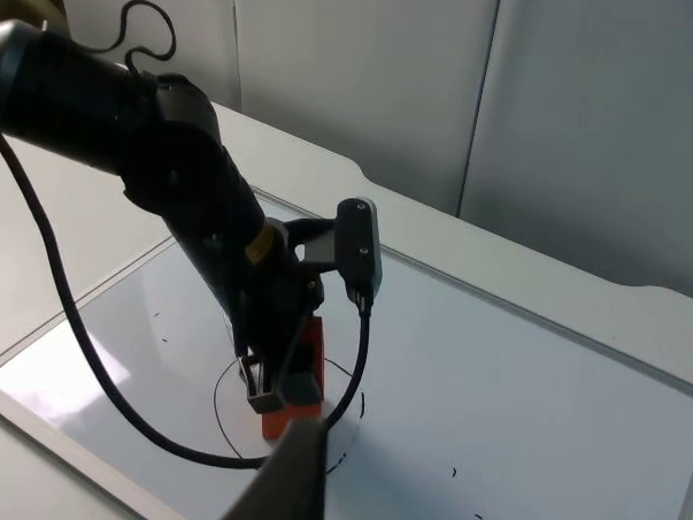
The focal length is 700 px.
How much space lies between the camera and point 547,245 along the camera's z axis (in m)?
0.88

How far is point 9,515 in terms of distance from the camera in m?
0.54

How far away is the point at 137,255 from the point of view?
2.514 feet

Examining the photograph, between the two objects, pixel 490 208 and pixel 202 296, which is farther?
pixel 490 208

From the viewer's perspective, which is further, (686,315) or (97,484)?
(686,315)

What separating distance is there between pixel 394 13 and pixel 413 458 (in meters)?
0.52

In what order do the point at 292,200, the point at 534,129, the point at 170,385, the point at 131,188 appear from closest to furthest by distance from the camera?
the point at 131,188, the point at 170,385, the point at 534,129, the point at 292,200

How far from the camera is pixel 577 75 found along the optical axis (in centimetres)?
74.2

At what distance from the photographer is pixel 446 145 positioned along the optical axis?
0.89 meters

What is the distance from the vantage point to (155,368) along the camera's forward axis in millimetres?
645

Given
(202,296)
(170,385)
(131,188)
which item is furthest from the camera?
(202,296)

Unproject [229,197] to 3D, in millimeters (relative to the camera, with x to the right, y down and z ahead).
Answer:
(-64, -34, 382)

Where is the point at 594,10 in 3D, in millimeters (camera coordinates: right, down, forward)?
(243, -243, 696)

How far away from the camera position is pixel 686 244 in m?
0.77

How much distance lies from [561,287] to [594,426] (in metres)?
0.19

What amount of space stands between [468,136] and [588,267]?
219mm

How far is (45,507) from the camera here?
1.788ft

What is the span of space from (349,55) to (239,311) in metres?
0.55

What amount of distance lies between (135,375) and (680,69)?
587mm

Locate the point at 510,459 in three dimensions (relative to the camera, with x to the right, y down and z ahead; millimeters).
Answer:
(139, 168, 588)

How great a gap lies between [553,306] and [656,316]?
0.11 m

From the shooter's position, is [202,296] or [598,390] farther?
[202,296]

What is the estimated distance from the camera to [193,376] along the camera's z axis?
63.9cm
